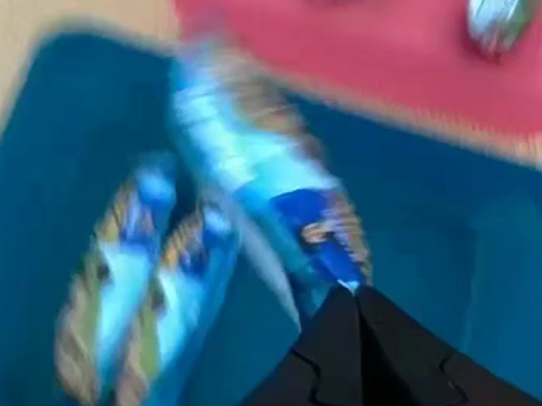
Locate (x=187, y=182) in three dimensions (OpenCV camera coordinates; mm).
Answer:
(-44, -11, 269)

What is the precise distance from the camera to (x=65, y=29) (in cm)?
23.6

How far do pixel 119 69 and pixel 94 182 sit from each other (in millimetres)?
64

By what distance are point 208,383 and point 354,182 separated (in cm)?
14.2

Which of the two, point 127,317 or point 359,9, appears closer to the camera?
point 127,317

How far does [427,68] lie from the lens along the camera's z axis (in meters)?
0.289

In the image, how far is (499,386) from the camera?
0.062 meters

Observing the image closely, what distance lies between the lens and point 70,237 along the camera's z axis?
0.275m

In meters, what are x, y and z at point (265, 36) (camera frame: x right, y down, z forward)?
(-0.003, -0.098, 0.295)

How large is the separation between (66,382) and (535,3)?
35.8 cm

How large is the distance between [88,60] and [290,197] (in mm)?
170

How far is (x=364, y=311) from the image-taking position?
9.0 cm

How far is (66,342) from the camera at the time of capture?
0.774ft

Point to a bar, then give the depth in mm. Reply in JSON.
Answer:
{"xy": [267, 179], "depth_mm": 137}

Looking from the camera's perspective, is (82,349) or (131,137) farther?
(131,137)

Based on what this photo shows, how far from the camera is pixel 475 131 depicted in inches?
12.76

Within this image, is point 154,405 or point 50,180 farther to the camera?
point 50,180

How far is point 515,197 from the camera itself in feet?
0.912
